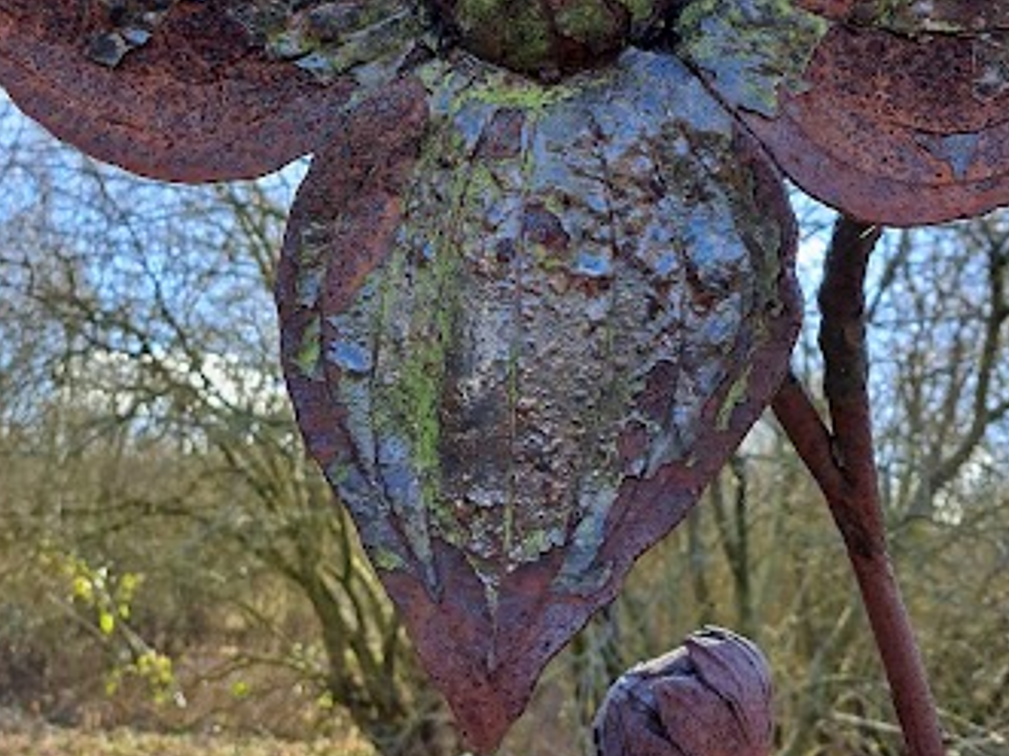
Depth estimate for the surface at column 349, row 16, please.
1056 mm
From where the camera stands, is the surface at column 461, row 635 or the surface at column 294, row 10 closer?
the surface at column 461, row 635
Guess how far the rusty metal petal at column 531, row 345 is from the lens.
954 mm
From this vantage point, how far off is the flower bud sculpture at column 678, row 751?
953 mm
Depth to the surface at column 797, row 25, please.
1000 mm
